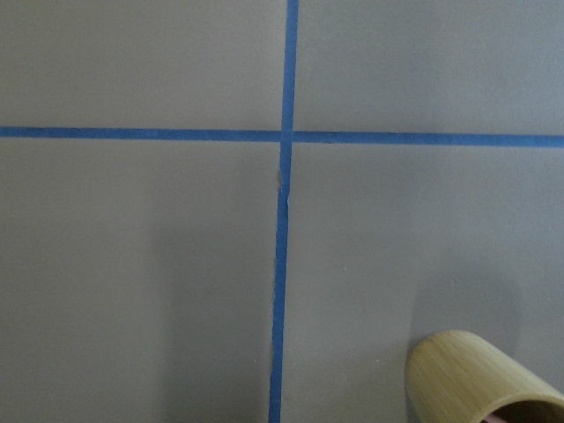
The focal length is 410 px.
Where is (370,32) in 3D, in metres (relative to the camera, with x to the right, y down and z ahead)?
(0.075, -0.154, 0.352)

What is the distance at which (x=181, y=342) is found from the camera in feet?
1.167

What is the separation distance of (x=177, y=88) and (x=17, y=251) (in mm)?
207

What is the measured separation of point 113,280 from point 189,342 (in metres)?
0.087

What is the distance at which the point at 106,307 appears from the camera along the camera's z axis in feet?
1.186

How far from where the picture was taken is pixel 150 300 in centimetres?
35.9

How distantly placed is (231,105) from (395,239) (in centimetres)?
18.3

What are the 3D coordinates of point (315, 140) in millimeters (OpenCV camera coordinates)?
(28, -60, 352)

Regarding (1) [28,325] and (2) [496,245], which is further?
(1) [28,325]

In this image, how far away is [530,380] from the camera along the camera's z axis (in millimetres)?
233

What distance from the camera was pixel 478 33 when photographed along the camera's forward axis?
345 mm

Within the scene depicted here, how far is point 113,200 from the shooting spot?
364 millimetres

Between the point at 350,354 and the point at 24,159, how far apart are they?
1.112ft

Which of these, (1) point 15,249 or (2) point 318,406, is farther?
(1) point 15,249

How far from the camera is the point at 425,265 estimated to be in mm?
342

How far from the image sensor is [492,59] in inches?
13.52

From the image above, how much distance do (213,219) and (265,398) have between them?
0.160 metres

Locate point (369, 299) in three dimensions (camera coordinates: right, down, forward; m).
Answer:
(0.073, 0.075, 0.345)

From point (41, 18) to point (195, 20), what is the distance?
144mm

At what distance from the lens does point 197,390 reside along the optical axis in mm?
353
